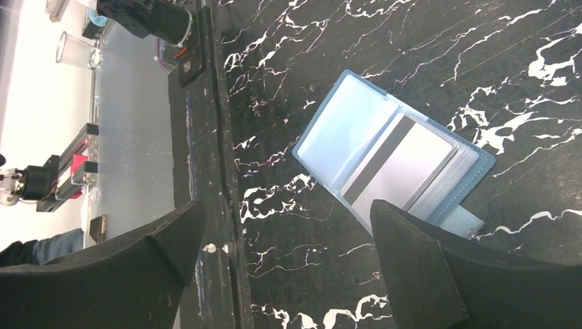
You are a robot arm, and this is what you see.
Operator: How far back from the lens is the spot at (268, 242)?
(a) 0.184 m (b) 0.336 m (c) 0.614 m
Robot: b
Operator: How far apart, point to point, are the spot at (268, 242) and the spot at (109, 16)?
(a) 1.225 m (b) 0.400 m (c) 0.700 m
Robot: b
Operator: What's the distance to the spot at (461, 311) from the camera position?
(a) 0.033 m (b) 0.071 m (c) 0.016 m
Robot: b
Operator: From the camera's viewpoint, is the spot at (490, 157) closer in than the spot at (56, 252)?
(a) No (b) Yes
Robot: b
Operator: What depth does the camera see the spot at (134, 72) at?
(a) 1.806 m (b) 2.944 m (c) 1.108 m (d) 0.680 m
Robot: d
